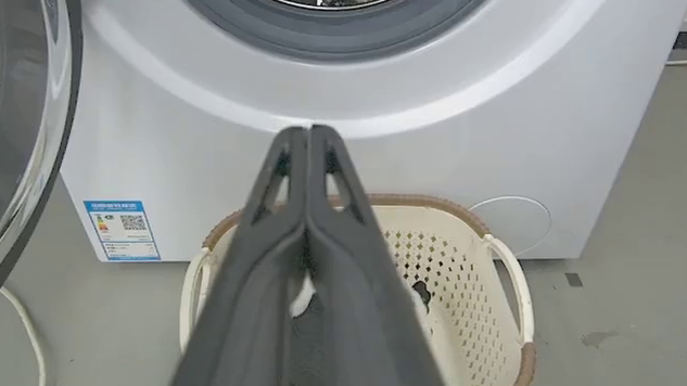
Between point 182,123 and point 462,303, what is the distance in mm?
352

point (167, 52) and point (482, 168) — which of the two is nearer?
point (167, 52)

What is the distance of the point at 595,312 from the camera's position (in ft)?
2.202

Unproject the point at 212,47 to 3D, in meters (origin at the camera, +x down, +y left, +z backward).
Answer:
(-0.136, 0.124, -0.479)

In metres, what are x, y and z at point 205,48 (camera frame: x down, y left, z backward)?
(-0.135, 0.130, -0.480)

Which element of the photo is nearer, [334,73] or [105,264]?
[334,73]

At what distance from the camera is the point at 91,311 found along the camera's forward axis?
0.668 meters

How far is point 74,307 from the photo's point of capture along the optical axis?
0.672 meters

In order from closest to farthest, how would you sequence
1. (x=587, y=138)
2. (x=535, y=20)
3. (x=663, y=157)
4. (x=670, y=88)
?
1. (x=535, y=20)
2. (x=587, y=138)
3. (x=663, y=157)
4. (x=670, y=88)

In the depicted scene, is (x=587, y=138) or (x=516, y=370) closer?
(x=516, y=370)

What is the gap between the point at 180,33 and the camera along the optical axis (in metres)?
0.468

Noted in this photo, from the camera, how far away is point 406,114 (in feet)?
1.738

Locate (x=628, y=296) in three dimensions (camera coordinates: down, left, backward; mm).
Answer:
(127, -352, -689)

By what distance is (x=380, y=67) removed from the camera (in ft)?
1.637

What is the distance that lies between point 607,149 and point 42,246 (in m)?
0.726

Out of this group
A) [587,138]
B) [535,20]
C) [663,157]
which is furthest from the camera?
[663,157]

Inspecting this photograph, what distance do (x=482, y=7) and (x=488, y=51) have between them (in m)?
0.045

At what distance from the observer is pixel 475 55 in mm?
489

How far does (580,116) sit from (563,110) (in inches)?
0.79

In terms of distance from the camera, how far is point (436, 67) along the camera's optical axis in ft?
1.636

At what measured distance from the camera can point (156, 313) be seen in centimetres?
66.7

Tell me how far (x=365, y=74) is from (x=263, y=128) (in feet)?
0.380

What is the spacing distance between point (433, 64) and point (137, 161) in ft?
1.060
